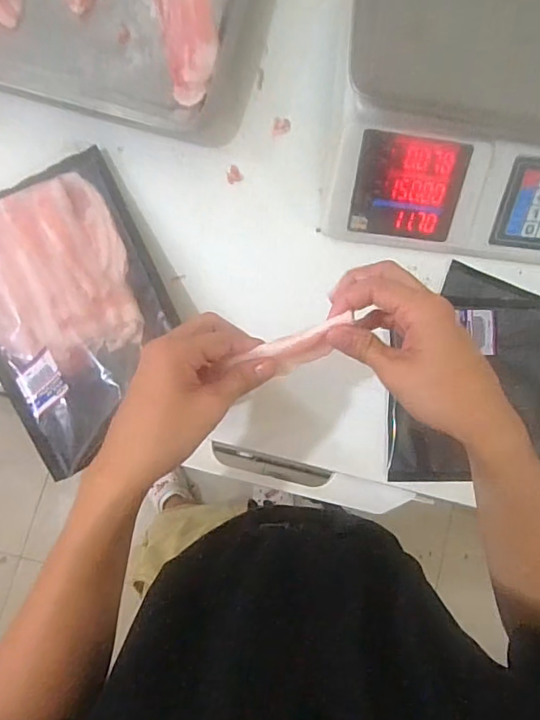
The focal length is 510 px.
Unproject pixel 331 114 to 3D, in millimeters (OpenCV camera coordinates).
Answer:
(70, -270, 593)

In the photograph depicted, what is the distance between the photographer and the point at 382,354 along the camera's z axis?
0.359m

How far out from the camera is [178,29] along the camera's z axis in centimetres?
58.8

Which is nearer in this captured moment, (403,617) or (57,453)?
(403,617)

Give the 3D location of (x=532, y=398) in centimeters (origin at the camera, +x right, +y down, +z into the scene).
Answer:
(29.6, 4.5, 55.3)

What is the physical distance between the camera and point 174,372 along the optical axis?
1.183 ft

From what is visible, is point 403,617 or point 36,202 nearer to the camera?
point 403,617

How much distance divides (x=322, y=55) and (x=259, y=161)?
0.463 feet

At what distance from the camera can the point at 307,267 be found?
1.870ft

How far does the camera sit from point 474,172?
1.720 feet

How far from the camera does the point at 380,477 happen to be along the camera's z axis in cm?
54.0

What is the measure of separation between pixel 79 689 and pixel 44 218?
42.5 cm

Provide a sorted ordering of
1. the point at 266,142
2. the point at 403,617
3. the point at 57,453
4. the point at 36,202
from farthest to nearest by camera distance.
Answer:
1. the point at 266,142
2. the point at 36,202
3. the point at 57,453
4. the point at 403,617

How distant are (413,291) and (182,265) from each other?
0.927 feet

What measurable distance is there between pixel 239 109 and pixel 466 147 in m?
0.251

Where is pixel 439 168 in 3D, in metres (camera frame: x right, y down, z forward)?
(0.173, -0.192, 0.526)

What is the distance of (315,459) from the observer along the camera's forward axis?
545mm

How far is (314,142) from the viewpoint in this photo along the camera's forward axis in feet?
1.946

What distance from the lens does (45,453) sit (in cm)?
48.7

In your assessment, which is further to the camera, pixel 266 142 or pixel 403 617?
pixel 266 142

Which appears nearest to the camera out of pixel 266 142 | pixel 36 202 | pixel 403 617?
pixel 403 617

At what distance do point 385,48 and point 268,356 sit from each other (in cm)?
34.0

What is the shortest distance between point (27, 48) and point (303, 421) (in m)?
0.496
